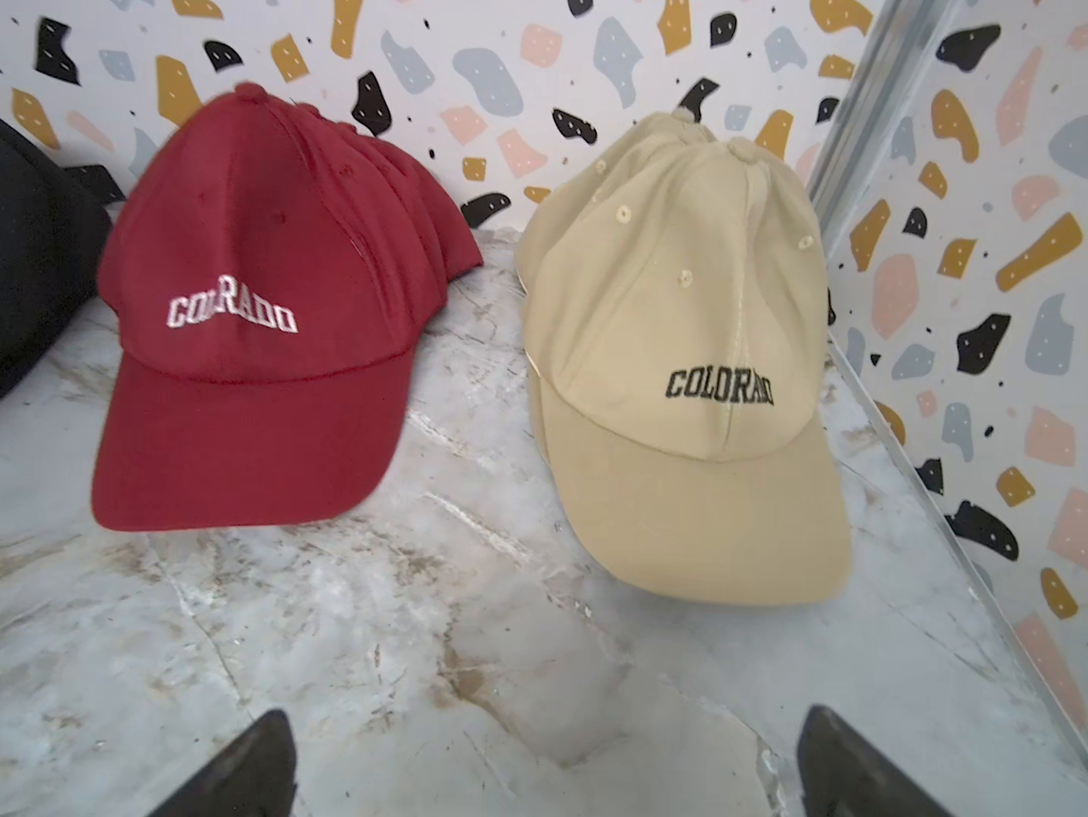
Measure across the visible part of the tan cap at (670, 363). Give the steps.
Physical size ≈ 19.2 cm
Opposite edges: (529, 376), (825, 349)
Size in the image = √((825 - 529)² + (376 - 349)²) = 297 px
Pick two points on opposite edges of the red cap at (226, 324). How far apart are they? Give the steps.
Physical size ≈ 20.0 cm
Opposite edges: (100, 266), (404, 407)
Size in the image = √((404 - 100)² + (407 - 266)²) = 335 px
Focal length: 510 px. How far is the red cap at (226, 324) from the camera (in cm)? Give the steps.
Distance from the camera = focal length × physical size / size in the image = 510 × 20.0 / 335 = 30.4 cm
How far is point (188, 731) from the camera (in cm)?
20.5
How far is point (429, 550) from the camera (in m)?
0.263
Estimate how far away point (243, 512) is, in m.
0.244
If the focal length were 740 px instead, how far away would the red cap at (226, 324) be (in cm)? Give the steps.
Distance from the camera = focal length × physical size / size in the image = 740 × 20.0 / 335 = 44.2 cm
